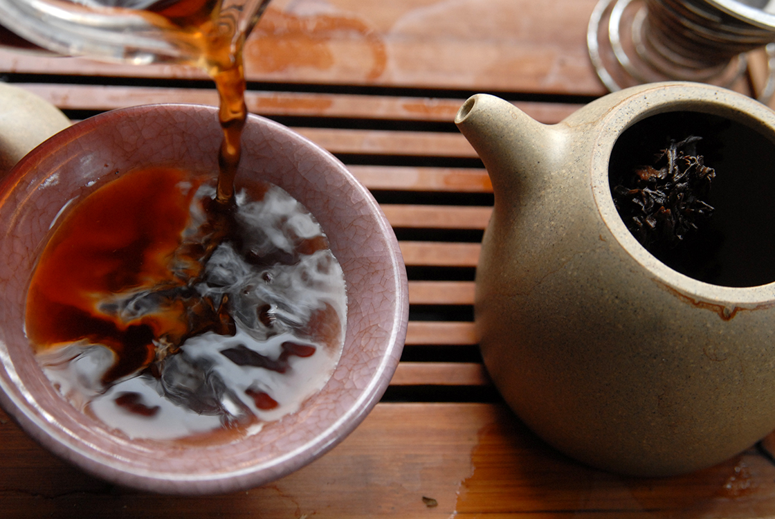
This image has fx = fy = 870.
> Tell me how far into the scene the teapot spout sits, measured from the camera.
Maybe 7.0 inches.
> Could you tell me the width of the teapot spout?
Somewhere near 0.5 inches.
